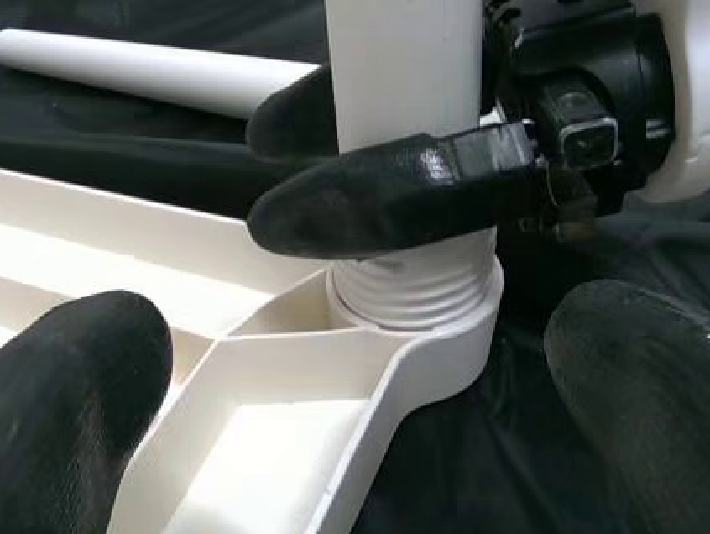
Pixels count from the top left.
<question>If I'm looking through this camera, how far away is the surface at (116, 434), in cm? A rough figure will do. Tell me briefly.</question>
<answer>Looks like 8 cm.</answer>
<question>quick q: the surface at (383, 519) under 40 cm from the cam? True or false?</question>
<answer>true</answer>
<question>please estimate depth for the surface at (670, 14)
Use cm. A rough figure will do. Tell me briefly.</question>
<answer>Roughly 15 cm.</answer>
